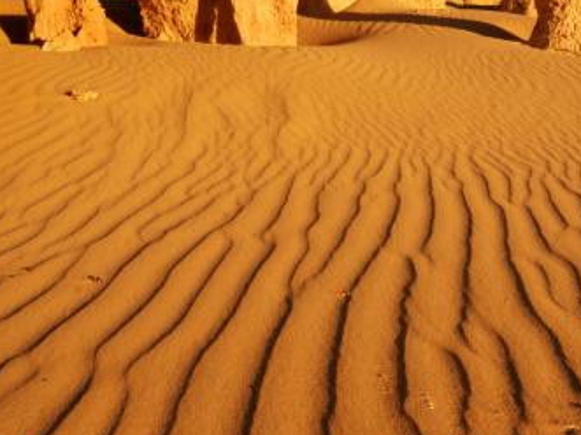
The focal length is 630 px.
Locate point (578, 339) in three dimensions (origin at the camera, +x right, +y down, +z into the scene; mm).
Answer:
(1125, 475, 2308)

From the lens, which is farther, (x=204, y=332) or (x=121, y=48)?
(x=121, y=48)

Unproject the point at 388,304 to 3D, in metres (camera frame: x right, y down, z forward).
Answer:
(0.42, 0.37, 2.61)

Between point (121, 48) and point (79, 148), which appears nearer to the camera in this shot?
point (79, 148)

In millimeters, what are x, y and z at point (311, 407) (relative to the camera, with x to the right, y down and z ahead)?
(72, 607, 1988)

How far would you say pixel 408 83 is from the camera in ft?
25.0

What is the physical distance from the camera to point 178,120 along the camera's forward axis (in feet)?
18.5

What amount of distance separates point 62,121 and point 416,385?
4.28m

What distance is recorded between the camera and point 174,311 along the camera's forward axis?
104 inches

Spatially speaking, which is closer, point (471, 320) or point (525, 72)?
point (471, 320)

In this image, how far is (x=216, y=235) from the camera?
3.39m

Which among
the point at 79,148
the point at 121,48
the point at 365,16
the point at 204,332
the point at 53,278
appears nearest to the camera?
the point at 204,332

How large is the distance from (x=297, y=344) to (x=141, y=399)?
1.88 feet

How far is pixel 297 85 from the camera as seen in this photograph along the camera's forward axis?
271 inches

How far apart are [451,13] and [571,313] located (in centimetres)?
1420

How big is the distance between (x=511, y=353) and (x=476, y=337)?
0.16 m

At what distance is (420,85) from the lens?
759 centimetres

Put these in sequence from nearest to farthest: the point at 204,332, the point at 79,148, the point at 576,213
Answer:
1. the point at 204,332
2. the point at 576,213
3. the point at 79,148

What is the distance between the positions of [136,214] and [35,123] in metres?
2.12

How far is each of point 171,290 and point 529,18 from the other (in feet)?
48.5

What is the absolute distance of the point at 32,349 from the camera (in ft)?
7.91

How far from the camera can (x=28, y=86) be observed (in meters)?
6.28

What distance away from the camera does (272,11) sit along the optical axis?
10245mm
